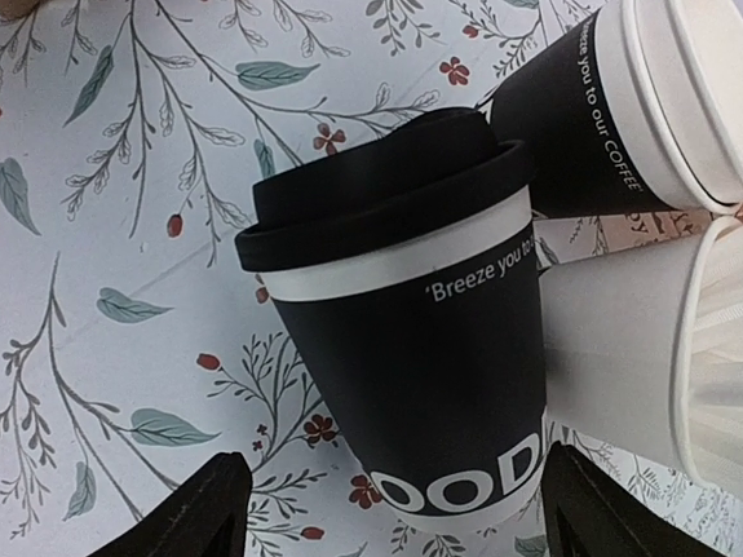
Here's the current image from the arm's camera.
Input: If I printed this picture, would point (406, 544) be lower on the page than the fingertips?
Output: Yes.
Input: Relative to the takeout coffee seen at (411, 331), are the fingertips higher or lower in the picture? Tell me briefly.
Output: The fingertips are lower in the picture.
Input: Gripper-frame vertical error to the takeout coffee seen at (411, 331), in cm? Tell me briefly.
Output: About 3.0 cm up.
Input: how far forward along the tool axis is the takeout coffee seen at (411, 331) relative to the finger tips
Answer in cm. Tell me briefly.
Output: About 1.6 cm along the axis.
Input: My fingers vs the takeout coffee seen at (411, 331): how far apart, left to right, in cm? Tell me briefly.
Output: Something like 0.4 cm to the right.
